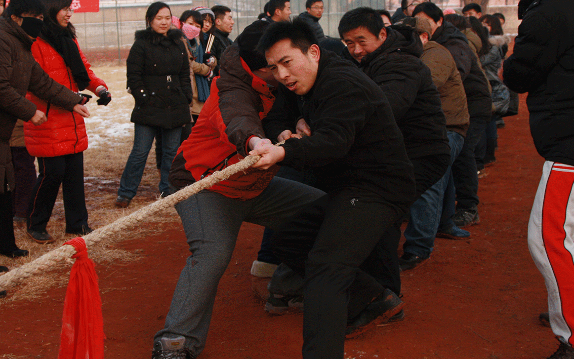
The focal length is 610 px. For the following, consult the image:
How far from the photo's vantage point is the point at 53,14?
17.2ft

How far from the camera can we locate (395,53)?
4.08 metres

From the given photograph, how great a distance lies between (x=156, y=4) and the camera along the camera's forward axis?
6.51m

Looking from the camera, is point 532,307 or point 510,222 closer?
point 532,307

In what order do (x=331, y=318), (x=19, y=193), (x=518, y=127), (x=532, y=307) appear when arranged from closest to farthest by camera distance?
(x=331, y=318) → (x=532, y=307) → (x=19, y=193) → (x=518, y=127)

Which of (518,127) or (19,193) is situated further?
(518,127)

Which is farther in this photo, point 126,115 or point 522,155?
point 126,115

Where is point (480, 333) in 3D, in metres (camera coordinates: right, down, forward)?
(1.14, 0.91, 3.73)

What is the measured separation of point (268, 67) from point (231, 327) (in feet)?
5.42

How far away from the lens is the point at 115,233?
2367 mm

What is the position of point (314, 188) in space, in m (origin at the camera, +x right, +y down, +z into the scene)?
(0.17, 0.06, 3.93)

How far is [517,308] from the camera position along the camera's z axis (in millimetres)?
4086

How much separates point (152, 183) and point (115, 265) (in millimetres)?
2849

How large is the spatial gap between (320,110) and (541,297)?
2.26m

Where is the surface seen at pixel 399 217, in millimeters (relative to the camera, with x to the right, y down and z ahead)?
(581, 196, 3227)

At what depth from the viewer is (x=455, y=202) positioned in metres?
6.09

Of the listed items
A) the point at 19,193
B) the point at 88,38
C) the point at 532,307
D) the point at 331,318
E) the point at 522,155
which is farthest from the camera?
the point at 88,38

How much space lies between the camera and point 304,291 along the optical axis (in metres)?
2.93

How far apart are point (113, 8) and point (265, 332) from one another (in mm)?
25147

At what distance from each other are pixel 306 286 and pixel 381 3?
33.3 m

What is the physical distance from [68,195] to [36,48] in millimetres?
1372

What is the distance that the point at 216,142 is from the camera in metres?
3.41

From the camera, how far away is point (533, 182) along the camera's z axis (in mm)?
7600
